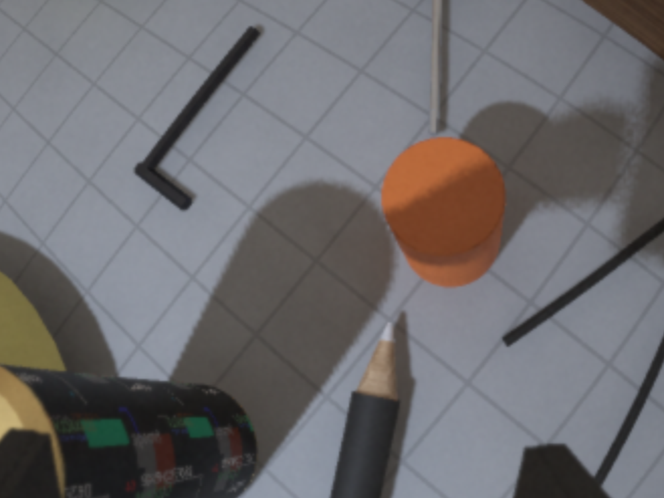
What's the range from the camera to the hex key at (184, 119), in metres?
0.279 metres
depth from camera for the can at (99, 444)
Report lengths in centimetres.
13.8 centimetres
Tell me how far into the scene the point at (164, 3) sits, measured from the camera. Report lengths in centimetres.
30.6 centimetres
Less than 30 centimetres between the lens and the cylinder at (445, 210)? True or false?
True
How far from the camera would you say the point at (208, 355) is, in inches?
10.1 inches
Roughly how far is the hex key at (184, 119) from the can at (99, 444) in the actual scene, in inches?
6.9 inches
